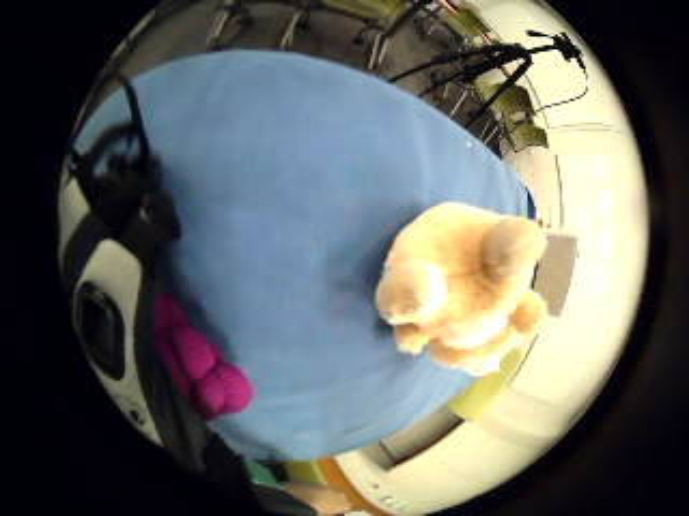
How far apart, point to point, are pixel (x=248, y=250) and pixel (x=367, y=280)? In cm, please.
6.5 cm.
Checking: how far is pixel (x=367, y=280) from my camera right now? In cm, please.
9.3 cm.
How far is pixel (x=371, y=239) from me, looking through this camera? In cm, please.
9.0 cm.
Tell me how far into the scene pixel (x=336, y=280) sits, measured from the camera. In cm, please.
8.6 cm.
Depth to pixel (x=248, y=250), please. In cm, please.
6.7 cm.
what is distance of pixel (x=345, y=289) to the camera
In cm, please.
8.8 cm.
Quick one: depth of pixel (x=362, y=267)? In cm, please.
9.1 cm.
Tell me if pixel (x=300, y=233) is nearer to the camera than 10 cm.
Yes.
